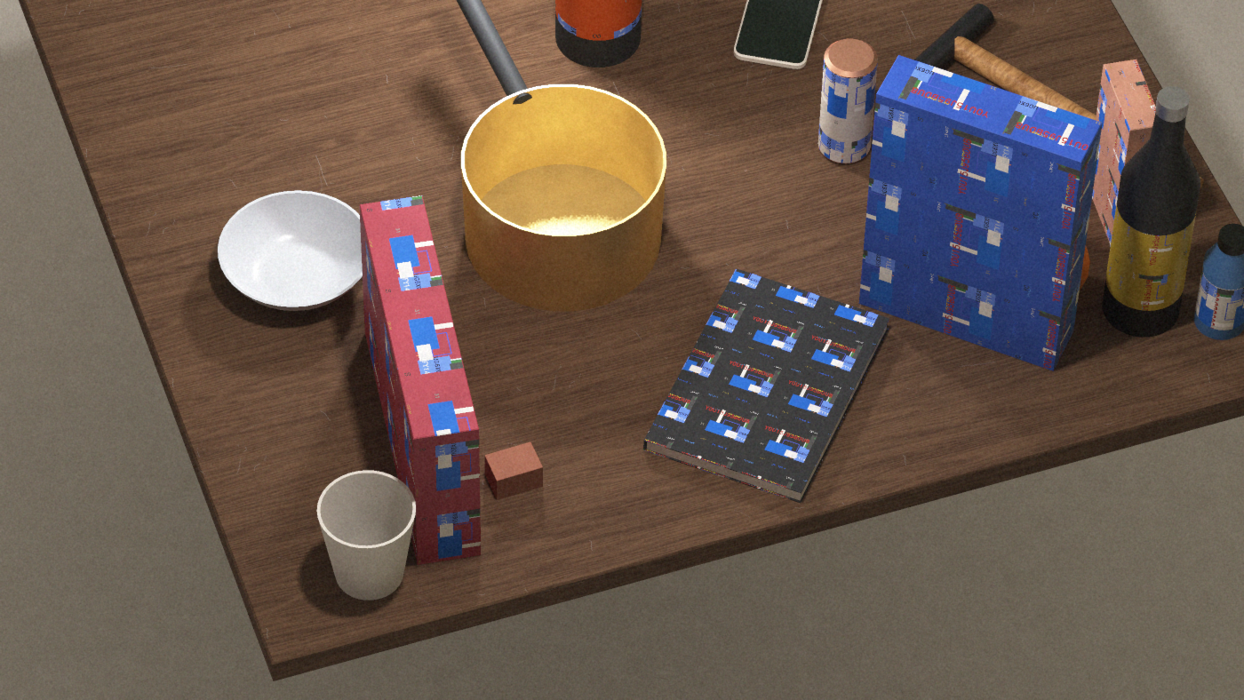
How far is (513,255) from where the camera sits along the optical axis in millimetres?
4470

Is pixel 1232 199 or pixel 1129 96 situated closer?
pixel 1129 96

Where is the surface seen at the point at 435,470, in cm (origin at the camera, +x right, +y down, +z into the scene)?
(-17.0, 11.0, 421.2)

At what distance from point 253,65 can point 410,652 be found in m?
0.79

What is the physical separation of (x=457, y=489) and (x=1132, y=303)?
70.8cm

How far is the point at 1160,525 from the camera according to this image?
5.32 m

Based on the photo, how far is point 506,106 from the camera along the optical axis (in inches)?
179.06

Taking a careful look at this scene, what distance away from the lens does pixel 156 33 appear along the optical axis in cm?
475.0

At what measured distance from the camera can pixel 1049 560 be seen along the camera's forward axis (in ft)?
17.33

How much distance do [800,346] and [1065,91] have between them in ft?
1.49

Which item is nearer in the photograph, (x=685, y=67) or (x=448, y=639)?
(x=685, y=67)

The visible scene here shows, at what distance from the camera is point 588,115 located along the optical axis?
4.58 metres

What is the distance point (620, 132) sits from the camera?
15.015 feet

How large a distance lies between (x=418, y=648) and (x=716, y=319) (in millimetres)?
850

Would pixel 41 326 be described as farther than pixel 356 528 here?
Yes

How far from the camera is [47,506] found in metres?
5.31

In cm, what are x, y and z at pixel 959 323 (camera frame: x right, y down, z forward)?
(32.7, -2.5, 448.5)
